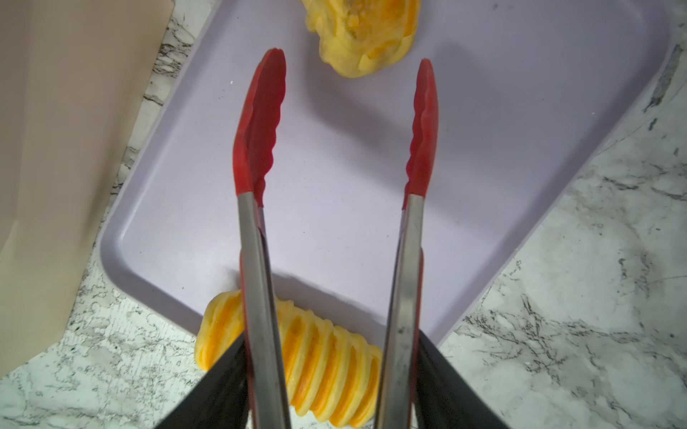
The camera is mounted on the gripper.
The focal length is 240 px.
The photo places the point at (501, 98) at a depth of 17.8 centimeters.
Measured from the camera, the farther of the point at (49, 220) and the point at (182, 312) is the point at (182, 312).
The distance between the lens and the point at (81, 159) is 14.8 centimeters.
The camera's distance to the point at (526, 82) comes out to 17.6 centimeters.
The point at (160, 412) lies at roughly 22.5 centimeters from the camera.
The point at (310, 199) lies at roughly 18.9 centimeters from the camera.
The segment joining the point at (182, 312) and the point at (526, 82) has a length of 31.8 centimeters.
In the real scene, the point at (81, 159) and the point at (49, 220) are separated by 3.8 centimeters, point to point.
